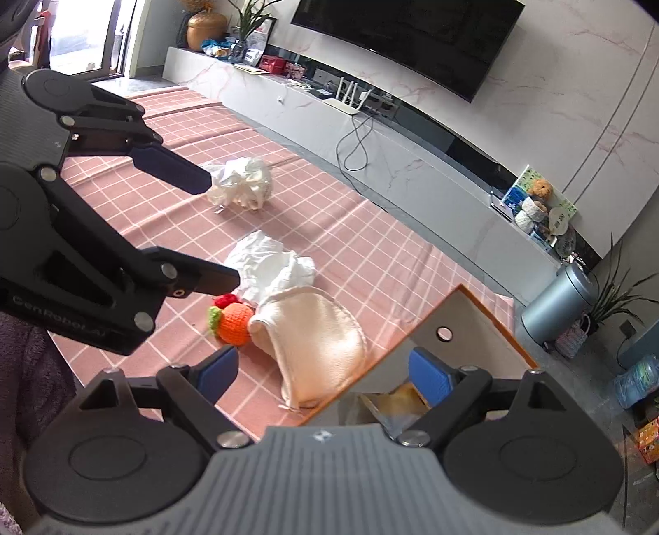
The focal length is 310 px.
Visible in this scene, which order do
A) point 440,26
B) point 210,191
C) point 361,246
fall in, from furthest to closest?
point 440,26 → point 361,246 → point 210,191

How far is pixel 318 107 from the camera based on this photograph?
1.517 metres

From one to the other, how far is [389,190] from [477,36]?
995 mm

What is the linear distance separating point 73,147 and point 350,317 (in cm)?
34.0

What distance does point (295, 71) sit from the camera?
5.557 feet

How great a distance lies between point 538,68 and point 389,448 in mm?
1818

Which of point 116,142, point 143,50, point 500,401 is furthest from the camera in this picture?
point 143,50

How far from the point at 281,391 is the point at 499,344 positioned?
0.817 feet

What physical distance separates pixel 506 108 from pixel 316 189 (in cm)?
135.9

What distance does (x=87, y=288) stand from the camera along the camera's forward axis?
0.252ft

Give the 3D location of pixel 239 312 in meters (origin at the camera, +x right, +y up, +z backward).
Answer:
(-0.082, -0.033, -0.291)

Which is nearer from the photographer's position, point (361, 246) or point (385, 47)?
point (361, 246)

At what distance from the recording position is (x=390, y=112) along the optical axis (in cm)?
155.1

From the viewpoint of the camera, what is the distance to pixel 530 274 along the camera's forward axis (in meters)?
1.352

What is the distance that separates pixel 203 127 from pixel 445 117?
134.8cm

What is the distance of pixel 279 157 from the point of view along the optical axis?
62.4cm

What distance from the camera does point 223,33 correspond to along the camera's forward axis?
171.8 centimetres

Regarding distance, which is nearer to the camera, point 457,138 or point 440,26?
point 440,26

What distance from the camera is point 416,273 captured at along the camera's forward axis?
51.2 centimetres

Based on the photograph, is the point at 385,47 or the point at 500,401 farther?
the point at 385,47

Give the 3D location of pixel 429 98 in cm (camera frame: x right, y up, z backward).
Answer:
(57.3, 98.3, -141.5)

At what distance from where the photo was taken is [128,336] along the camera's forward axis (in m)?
0.086

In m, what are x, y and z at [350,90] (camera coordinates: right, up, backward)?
(0.149, 1.089, -1.560)
